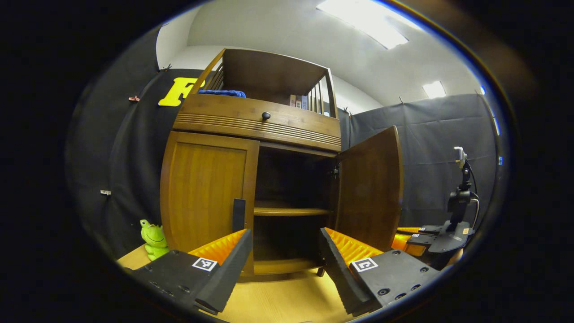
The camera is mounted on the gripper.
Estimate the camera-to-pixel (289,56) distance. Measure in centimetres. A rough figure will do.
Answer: 59 cm
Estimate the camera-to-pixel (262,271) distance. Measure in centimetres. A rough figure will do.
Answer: 41 cm
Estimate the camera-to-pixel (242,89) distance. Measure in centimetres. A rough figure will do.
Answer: 83 cm
